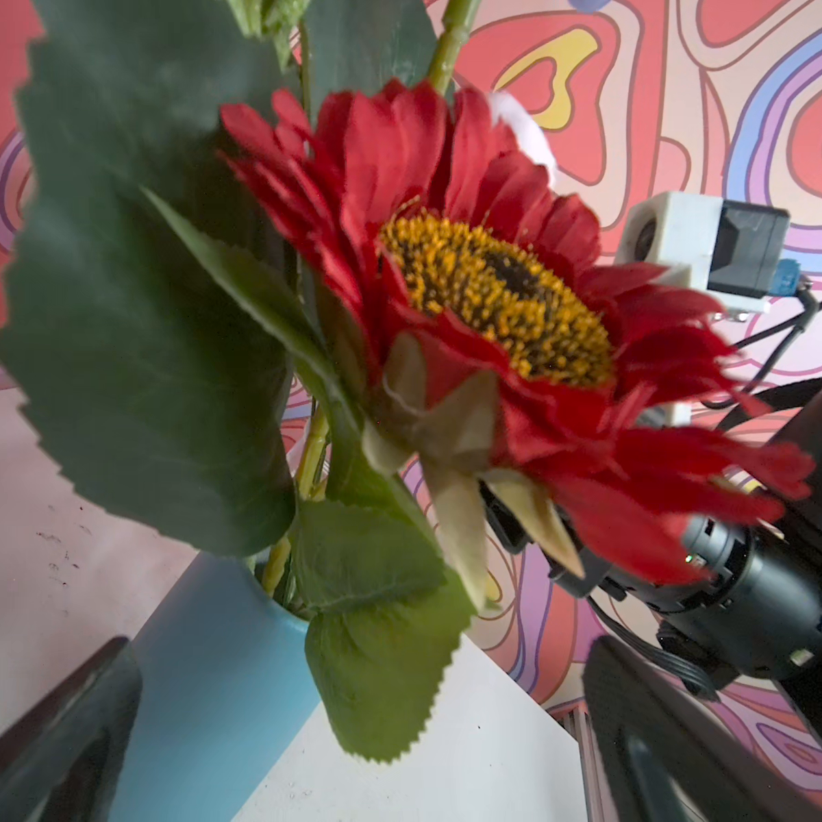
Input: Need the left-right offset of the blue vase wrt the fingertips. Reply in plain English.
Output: Seen from the wrist camera, the blue vase is offset from the fingertips by 4.9 centimeters left.
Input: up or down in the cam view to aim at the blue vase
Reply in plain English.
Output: For the jaws to point directly at the blue vase, the camera frame direction is down.
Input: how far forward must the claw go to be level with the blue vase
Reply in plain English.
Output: The along-axis distance from the fingertips to the blue vase works out to 4.7 centimeters.
